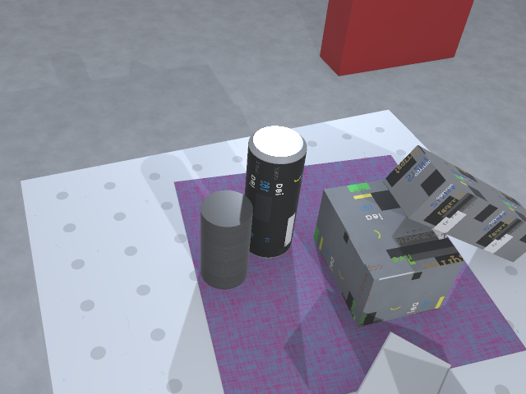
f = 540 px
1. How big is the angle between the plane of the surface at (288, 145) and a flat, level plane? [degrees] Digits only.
0
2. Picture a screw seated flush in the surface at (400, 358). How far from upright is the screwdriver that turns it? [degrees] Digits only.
0
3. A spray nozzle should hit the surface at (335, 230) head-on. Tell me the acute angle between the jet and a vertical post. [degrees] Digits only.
90
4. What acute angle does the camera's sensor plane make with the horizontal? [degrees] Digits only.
47
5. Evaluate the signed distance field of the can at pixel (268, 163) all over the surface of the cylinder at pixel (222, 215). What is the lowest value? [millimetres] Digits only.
10
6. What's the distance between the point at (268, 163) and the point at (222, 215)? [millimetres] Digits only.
61
